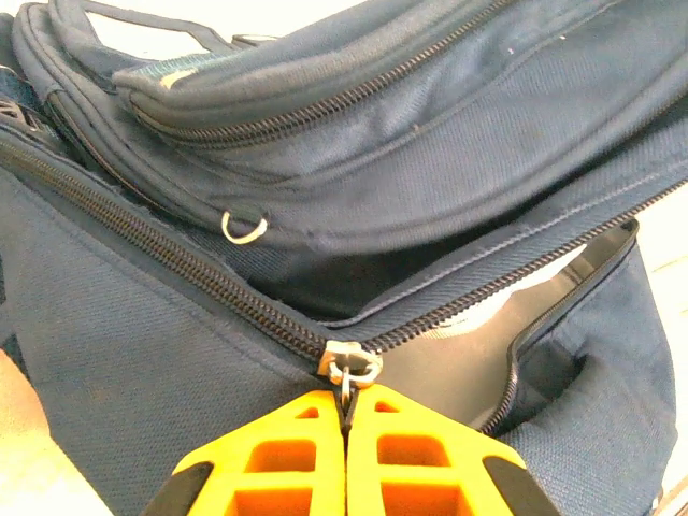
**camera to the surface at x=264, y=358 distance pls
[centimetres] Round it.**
10 cm

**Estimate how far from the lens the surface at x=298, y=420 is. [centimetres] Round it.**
8 cm

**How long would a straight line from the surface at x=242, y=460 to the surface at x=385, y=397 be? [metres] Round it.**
0.03 m

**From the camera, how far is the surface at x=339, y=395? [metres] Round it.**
0.09 m

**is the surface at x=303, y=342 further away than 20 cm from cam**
nope

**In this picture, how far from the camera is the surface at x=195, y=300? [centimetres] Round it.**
11 cm

